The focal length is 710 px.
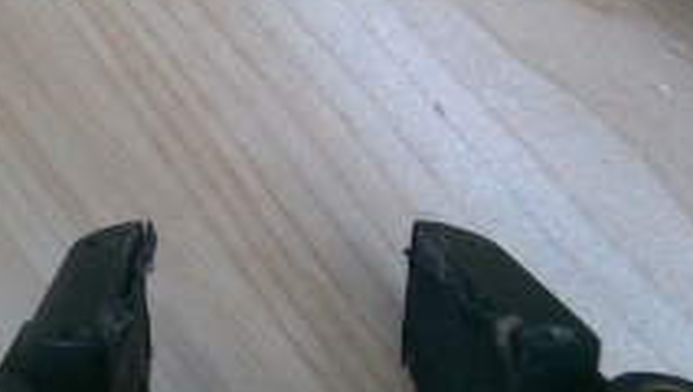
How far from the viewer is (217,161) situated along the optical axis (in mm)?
145

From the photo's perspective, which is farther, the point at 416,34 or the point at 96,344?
the point at 416,34

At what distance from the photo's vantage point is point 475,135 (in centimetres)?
13.8

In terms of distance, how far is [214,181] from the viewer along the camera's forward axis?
14.3cm

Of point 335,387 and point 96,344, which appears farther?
point 335,387

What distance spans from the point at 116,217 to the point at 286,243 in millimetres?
38

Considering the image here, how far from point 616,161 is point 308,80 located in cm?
5.8

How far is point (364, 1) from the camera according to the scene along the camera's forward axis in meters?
0.150

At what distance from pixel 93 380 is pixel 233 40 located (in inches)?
3.85

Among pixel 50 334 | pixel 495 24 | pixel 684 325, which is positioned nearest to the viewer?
pixel 50 334

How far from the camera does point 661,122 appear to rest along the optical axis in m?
0.134

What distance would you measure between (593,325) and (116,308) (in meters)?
0.083

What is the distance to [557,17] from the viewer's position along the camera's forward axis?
0.142 metres

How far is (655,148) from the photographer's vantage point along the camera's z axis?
5.22 inches

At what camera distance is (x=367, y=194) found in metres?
0.138

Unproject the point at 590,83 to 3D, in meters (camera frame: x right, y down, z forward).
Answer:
(0.042, -0.020, 0.137)

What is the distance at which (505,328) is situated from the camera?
0.248ft

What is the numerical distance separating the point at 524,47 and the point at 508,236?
0.036 metres

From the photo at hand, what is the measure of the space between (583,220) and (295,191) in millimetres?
51

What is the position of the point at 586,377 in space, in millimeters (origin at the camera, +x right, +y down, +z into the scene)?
(23, 18, 75)

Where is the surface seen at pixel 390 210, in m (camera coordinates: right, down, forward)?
(0.008, 0.003, 0.136)

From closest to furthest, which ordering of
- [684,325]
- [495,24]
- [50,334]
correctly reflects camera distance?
[50,334]
[684,325]
[495,24]

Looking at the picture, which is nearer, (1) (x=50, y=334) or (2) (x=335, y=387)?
(1) (x=50, y=334)
